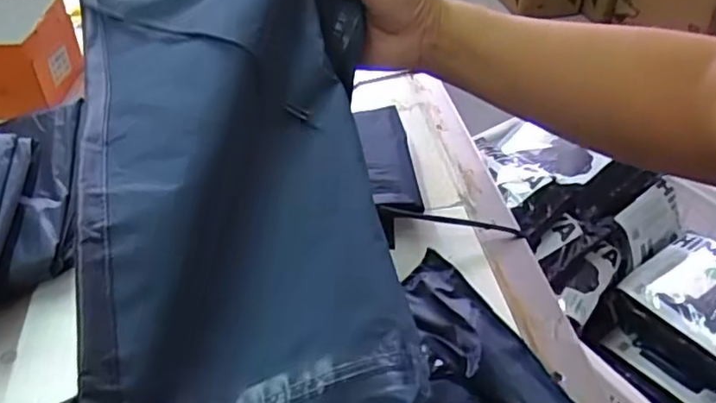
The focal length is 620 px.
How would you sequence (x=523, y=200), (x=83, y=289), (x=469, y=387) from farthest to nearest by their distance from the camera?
(x=523, y=200) > (x=469, y=387) > (x=83, y=289)

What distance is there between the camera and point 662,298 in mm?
1339

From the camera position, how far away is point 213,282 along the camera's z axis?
255mm

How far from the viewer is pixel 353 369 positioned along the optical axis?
0.251 metres

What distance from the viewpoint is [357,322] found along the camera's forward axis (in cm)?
26.5

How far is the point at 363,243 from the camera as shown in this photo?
302 mm

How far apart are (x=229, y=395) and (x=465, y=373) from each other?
331mm

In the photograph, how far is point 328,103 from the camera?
0.356m

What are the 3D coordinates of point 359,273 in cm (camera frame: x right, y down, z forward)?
(0.1, 3.2, 28.5)

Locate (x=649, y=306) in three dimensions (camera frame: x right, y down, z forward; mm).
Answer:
(633, 227, 1382)

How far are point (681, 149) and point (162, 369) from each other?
35.7 cm

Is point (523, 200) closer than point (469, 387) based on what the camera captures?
No

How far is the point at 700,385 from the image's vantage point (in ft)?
4.425

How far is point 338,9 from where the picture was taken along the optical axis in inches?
17.32

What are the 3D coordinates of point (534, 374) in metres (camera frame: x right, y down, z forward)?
(0.140, 0.137, 0.507)

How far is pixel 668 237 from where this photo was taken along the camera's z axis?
1459 mm

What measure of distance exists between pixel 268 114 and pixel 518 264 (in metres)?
0.416

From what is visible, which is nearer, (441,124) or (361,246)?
(361,246)

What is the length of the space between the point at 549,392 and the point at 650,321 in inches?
40.45

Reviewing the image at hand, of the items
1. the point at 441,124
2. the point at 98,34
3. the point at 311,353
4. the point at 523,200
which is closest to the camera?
the point at 311,353

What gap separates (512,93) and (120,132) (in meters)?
0.299

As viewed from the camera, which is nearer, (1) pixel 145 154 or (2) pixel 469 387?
(1) pixel 145 154

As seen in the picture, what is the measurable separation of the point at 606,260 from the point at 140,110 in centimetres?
130.2
